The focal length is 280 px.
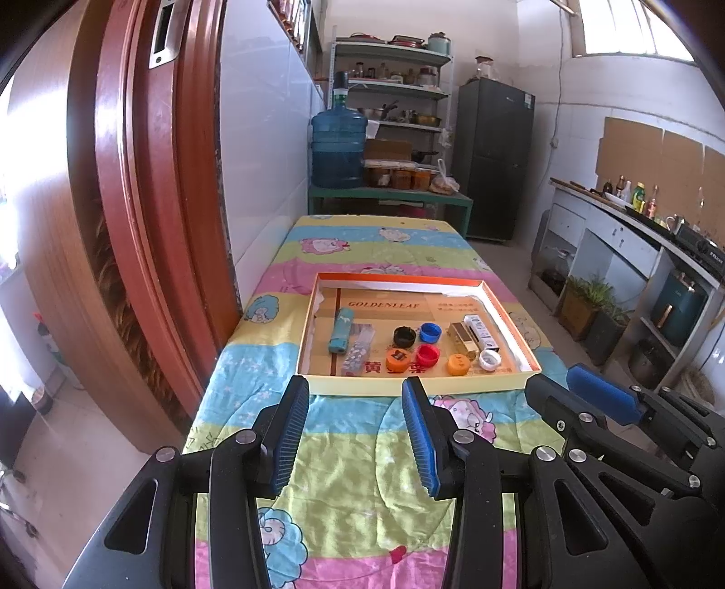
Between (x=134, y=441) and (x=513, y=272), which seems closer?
(x=134, y=441)

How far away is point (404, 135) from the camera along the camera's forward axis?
7.027 feet

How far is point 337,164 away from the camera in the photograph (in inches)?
47.38

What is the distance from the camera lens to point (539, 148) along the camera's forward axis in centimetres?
182.4

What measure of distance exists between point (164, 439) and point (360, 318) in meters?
0.60

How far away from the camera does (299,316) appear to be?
1.367 feet

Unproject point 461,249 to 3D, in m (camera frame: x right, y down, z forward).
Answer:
(0.277, -0.161, 0.693)

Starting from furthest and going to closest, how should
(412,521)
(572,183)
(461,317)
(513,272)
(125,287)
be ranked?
(513,272), (572,183), (461,317), (125,287), (412,521)

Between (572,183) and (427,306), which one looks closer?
(427,306)

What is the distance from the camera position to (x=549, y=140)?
167.0 cm

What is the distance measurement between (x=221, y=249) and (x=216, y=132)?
160 mm

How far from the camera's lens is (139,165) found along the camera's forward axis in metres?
0.20

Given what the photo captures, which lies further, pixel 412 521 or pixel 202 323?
pixel 202 323

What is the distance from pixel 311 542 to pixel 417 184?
1438 millimetres

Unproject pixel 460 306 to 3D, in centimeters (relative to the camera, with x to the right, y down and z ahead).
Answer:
(17.7, -0.7, 46.0)

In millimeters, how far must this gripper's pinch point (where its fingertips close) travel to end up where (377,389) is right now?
174

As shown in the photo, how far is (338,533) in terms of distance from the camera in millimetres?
178

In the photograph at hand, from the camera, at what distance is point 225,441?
2.85 inches

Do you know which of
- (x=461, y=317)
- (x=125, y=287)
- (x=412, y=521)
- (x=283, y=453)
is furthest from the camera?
(x=461, y=317)

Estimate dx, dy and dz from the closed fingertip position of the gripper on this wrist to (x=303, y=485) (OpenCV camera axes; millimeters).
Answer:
(-48, 123, 83)

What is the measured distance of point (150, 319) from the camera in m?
0.31

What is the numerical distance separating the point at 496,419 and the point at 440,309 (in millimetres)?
216

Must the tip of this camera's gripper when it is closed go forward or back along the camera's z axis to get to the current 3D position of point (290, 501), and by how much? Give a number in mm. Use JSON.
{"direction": "forward", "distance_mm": 68}

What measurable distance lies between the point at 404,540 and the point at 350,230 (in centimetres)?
71.1

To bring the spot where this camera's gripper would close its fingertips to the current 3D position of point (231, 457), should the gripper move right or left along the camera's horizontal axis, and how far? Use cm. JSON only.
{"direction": "left", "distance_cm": 3.6}

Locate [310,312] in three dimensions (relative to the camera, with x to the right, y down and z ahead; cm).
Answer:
(-6.6, 0.3, 38.8)

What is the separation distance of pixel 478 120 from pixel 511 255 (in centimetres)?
117.6
